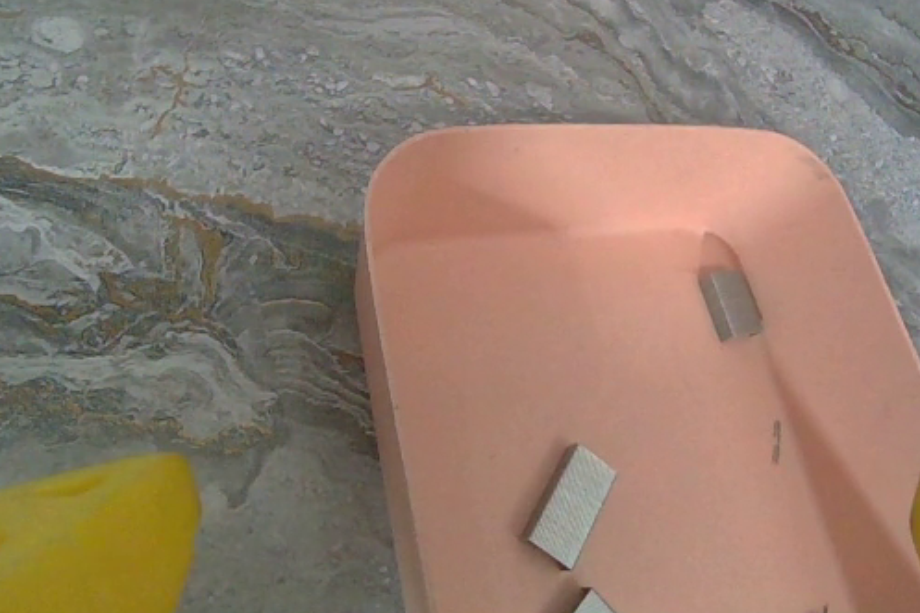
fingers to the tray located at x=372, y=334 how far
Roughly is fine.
Something like 2 in.
